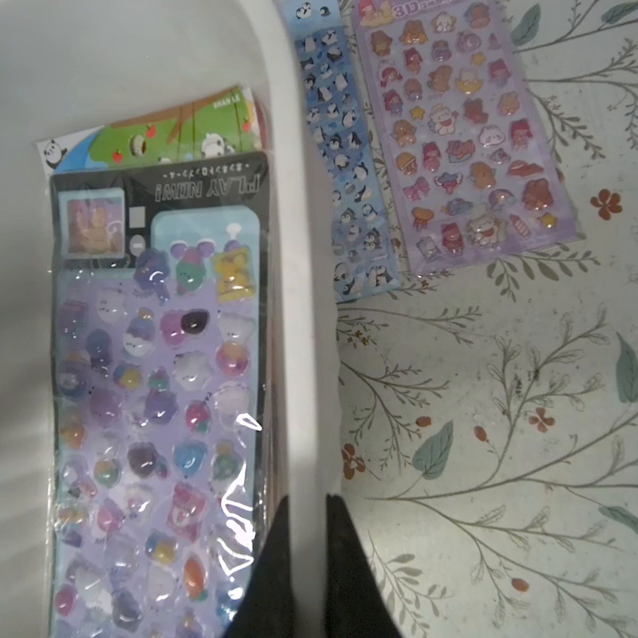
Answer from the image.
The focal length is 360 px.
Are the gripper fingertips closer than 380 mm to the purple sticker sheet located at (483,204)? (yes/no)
Yes.

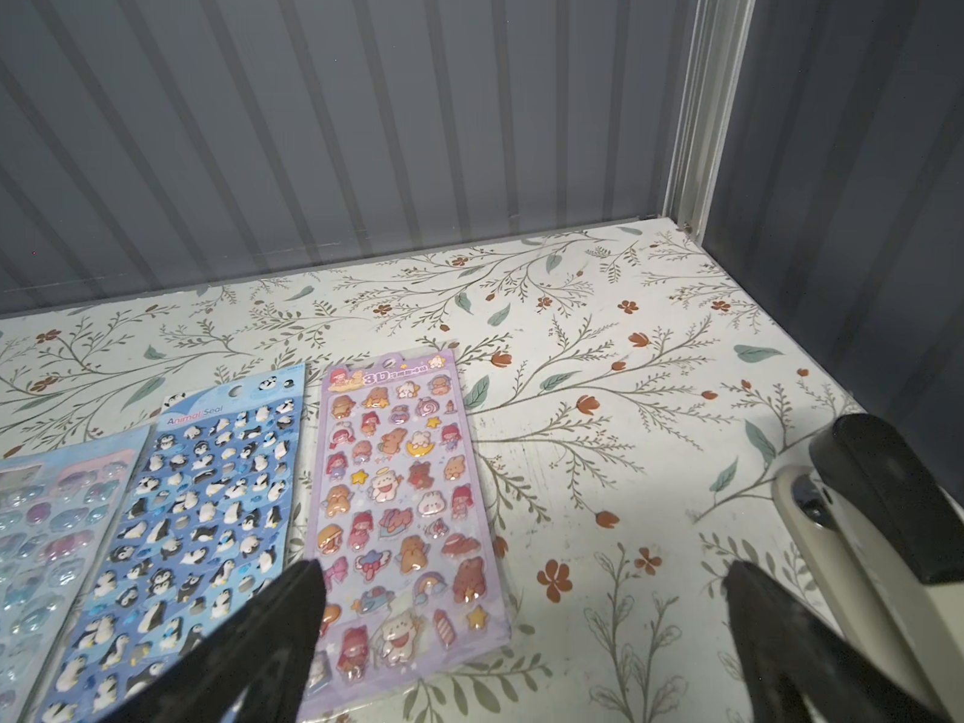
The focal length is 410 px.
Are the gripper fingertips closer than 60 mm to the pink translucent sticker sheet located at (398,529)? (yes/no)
No.

